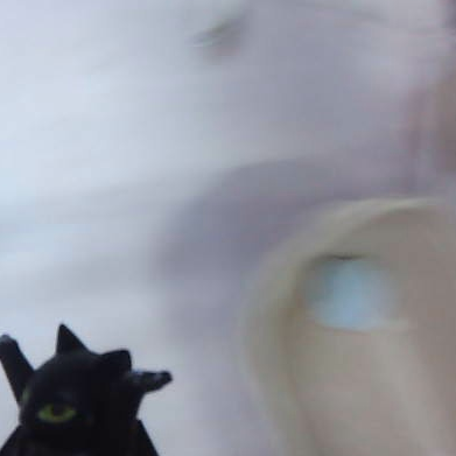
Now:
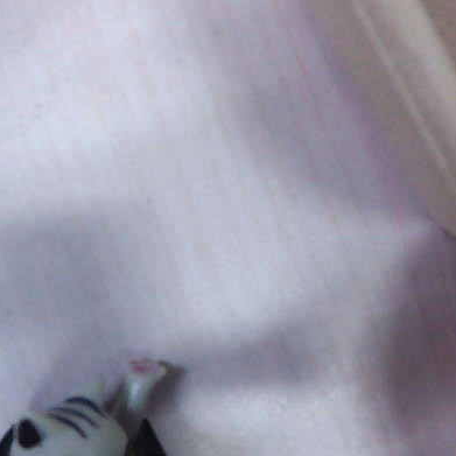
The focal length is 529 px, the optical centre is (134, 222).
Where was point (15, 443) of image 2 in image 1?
on the gripper
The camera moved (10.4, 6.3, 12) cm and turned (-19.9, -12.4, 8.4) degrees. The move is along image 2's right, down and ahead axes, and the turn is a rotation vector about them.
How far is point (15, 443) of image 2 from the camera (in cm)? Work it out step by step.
Same point in image 1: it moves with the camera, so can't triangulate
Estimated depth ≈ 8.7 cm
